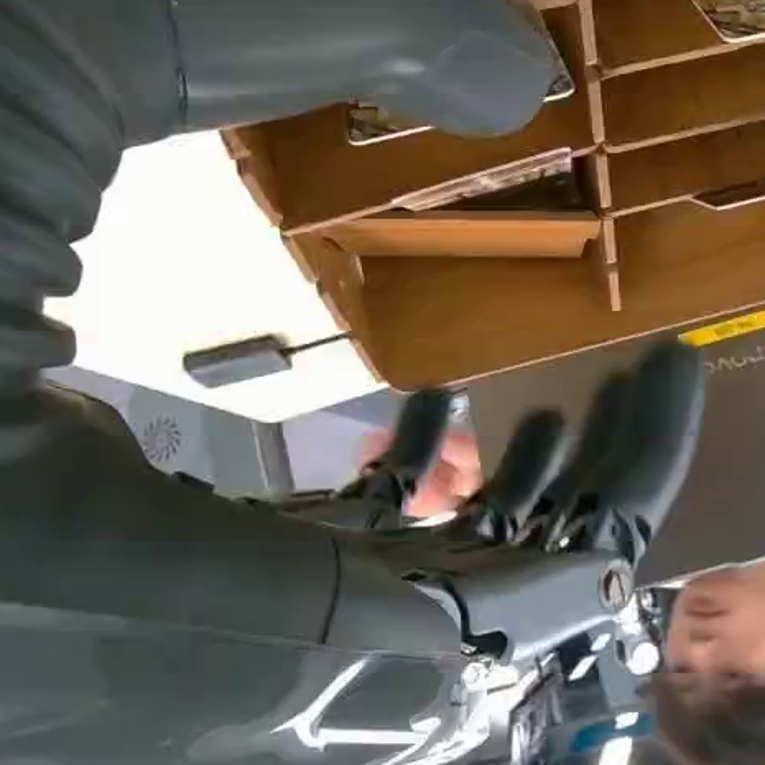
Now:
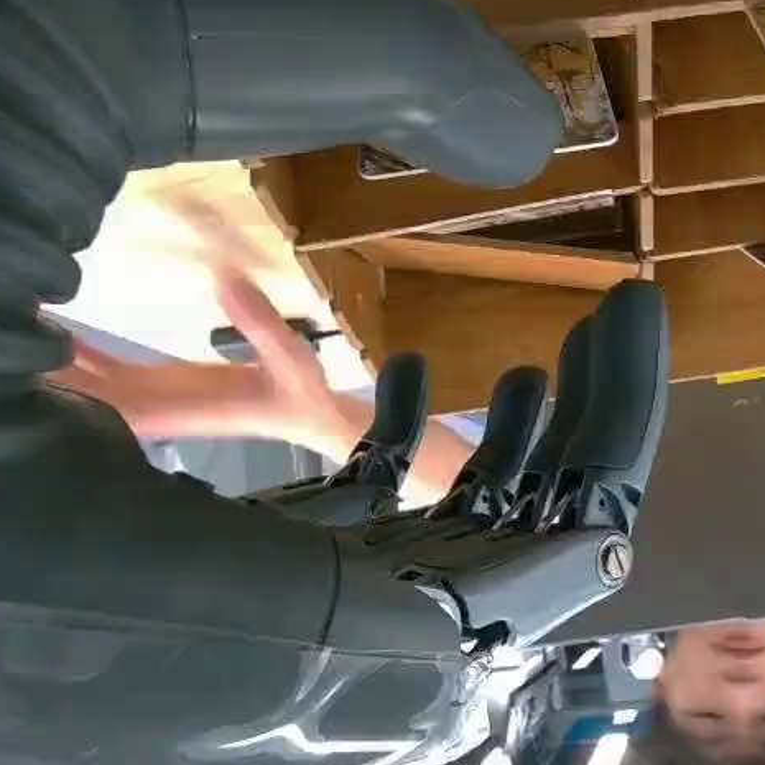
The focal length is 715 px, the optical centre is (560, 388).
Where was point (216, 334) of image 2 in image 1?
[189, 358]
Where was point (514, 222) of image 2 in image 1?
[480, 195]
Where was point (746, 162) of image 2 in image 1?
[685, 116]
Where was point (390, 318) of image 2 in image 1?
[371, 303]
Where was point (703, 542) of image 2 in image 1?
[685, 498]
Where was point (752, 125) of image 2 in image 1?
[688, 84]
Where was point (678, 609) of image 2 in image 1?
[669, 563]
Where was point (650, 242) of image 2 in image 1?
[608, 200]
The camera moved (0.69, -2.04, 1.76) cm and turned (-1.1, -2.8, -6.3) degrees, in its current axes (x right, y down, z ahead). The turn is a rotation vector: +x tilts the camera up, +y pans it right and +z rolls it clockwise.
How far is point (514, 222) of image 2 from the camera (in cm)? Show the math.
Match in image 1: (480, 195)
Lens distortion: small
Corrected for the turn = (480, 195) rotated by (1.1, 2.8, 6.3) degrees = (537, 175)
Parallax in y = 175 − 222 = -47 px
Pixels from centre = 175 − 388 = -213 px
Depth = (focal length × move down − pixels from centre × move ahead) / parallax = (715 × (-2.04) − (-213) × 1.76) / (-47) = (-1458.6 − (-374.88)) / (-47) = -1083.72 / (-47) = 23.1 cm
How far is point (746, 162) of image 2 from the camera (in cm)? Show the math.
Match in image 1: (685, 116)
Lens distortion: small
Corrected for the turn = (685, 116) rotated by (1.1, 2.8, 6.3) degrees = (753, 115)
Parallax in y = 115 − 162 = -47 px
Pixels from centre = 115 − 388 = -273 px
Depth = (focal length × move down − pixels from centre × move ahead) / parallax = (715 × (-2.04) − (-273) × 1.76) / (-47) = (-1458.6 − (-480.48)) / (-47) = -978.12 / (-47) = 20.8 cm
